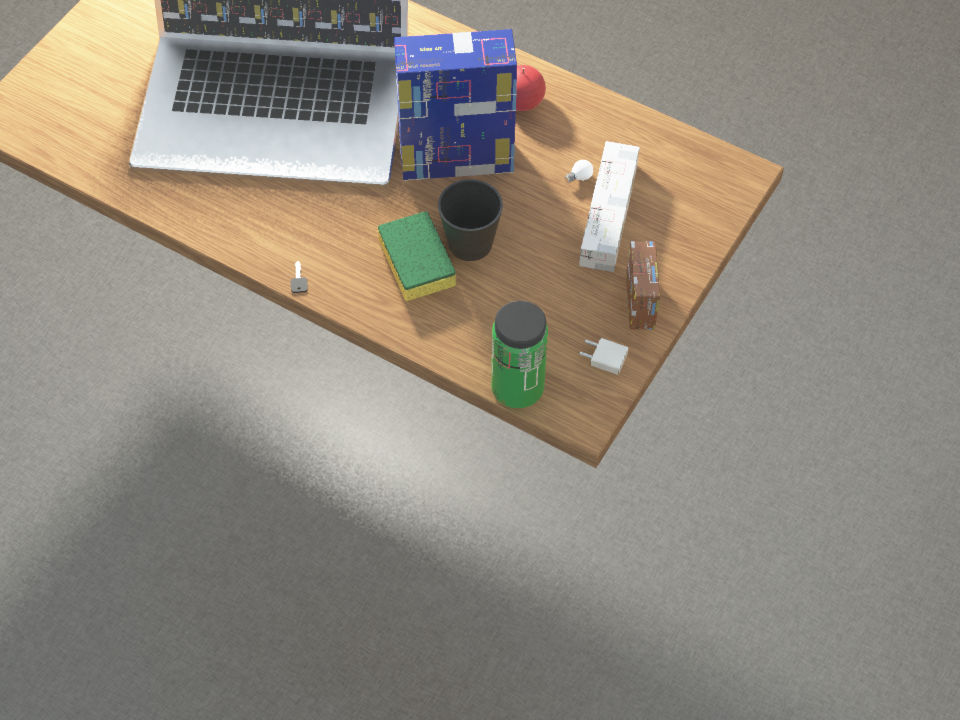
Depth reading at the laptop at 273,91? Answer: 2.36 m
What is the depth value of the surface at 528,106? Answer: 2.33 m
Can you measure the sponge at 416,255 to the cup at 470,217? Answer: 0.10 m
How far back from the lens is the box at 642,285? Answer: 2.12 m
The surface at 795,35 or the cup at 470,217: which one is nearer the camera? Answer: the cup at 470,217
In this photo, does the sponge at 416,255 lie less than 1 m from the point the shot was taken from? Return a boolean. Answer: false
